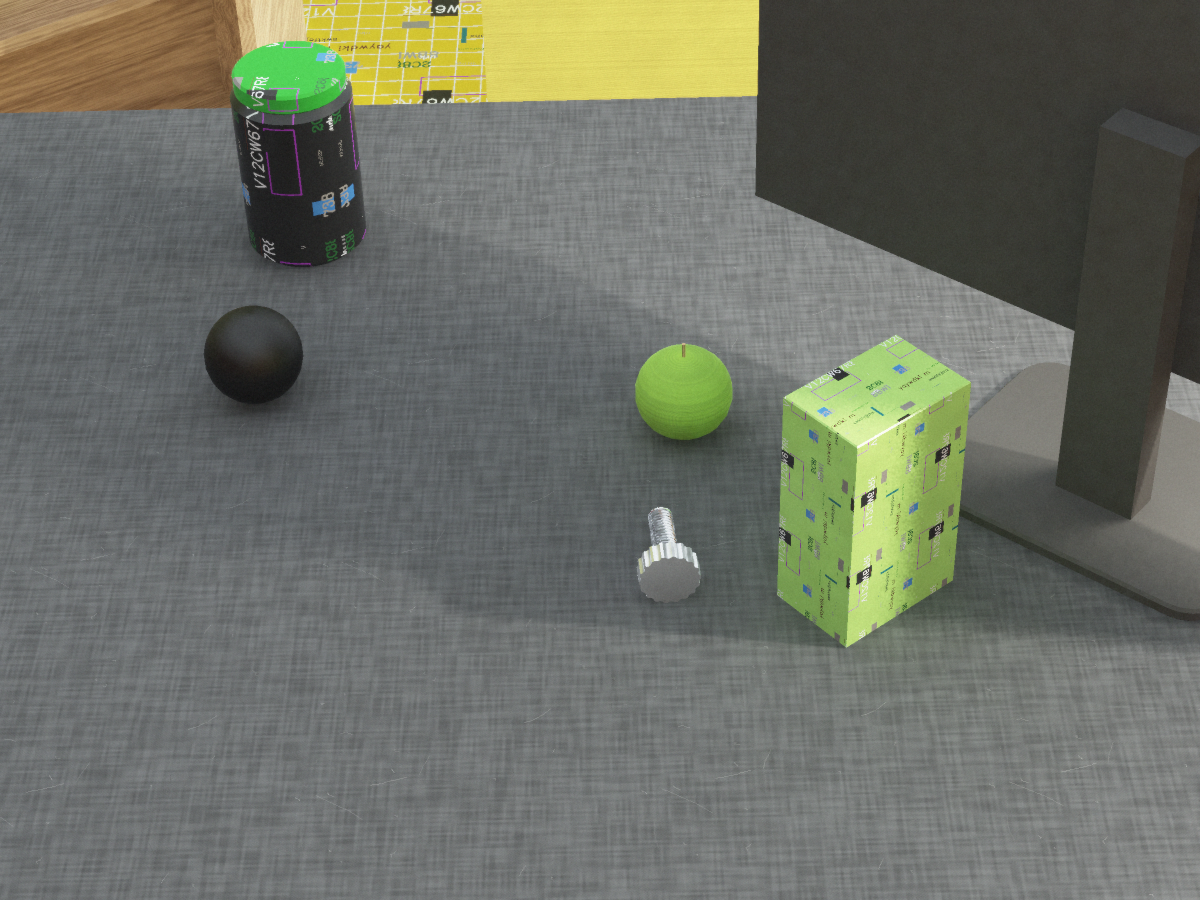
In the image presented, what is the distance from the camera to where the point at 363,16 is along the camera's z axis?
3.663 m

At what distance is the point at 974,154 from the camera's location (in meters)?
1.510

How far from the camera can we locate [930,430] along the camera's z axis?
1418mm

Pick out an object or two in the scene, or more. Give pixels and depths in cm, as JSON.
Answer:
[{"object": "bolt", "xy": [667, 562], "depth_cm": 149.0}, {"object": "jar", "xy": [298, 153], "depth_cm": 172.8}]

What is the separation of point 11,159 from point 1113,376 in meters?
0.902

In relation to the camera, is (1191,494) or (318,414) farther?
(318,414)

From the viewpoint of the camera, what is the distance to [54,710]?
145.3cm

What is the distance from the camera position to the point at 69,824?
1383 millimetres

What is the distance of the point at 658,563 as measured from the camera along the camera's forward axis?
1.490m

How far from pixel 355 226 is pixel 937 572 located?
54.0 cm

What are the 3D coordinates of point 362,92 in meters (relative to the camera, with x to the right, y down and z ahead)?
(-0.339, -0.510, 3.496)

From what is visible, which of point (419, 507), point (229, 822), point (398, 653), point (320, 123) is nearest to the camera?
point (229, 822)

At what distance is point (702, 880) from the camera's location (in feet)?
4.399

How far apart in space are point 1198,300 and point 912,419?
0.198 meters

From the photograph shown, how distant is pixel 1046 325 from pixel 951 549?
0.930 feet

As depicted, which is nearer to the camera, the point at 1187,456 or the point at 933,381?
the point at 933,381

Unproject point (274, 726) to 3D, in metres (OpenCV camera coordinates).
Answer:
(-0.191, 0.162, 1.438)

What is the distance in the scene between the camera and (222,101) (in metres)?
2.941
